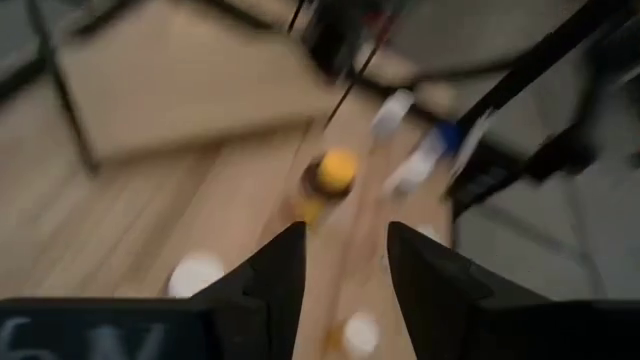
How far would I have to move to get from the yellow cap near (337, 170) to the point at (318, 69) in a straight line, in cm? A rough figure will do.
roughly 37 cm

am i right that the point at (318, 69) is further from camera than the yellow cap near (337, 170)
yes

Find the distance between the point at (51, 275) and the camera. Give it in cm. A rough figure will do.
I'd say 36 cm.

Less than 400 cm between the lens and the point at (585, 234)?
yes

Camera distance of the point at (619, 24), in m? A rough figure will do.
Somewhere near 0.65 m.

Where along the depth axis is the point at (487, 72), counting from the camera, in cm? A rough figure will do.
Around 64 cm.

